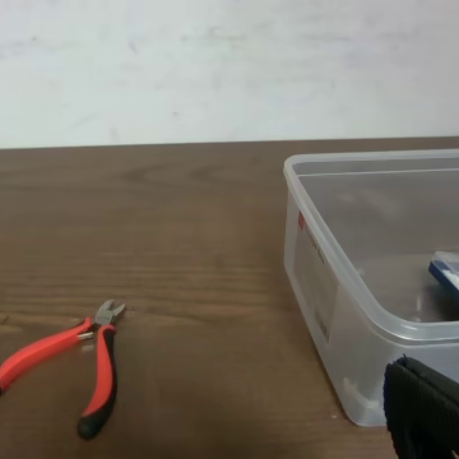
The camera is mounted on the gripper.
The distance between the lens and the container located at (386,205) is 356 millimeters.
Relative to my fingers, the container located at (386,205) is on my right.
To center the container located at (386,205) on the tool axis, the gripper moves 172 millimeters right and 66 millimeters down.
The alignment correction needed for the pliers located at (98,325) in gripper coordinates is 66 millimeters left and 127 millimeters down.
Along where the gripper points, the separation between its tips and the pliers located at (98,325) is 175 millimeters.
